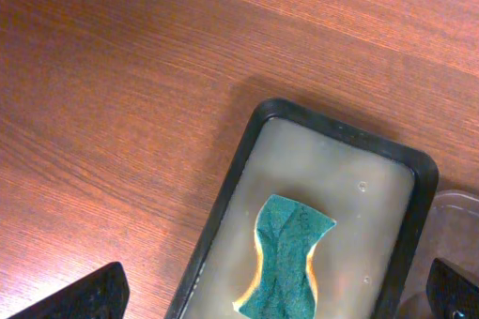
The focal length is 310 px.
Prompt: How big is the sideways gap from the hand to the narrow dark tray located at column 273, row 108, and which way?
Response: Left 0.006 metres.

